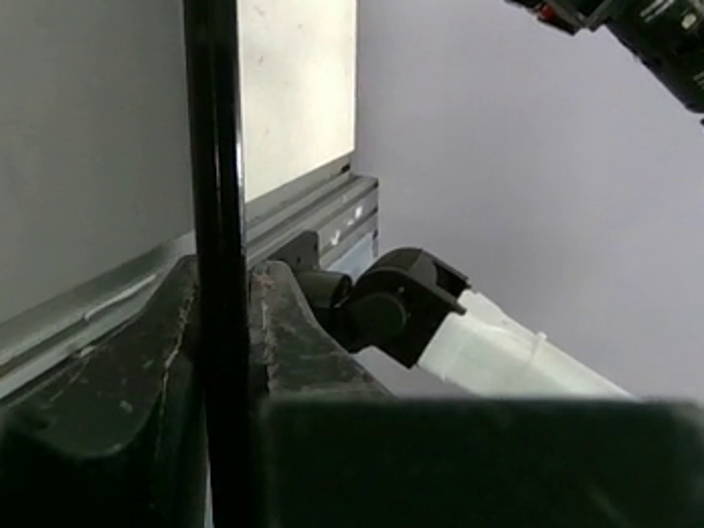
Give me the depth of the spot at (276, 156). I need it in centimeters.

Roughly 63.5 cm from the viewpoint.

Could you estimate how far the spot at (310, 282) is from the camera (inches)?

It's roughly 24.4 in from the lens.

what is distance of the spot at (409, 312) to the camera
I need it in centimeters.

Around 58.0 cm.

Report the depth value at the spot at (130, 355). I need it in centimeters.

Looks like 9.5 cm.

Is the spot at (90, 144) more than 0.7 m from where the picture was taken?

no

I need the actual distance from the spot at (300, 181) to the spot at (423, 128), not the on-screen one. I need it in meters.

Roughly 0.202 m.

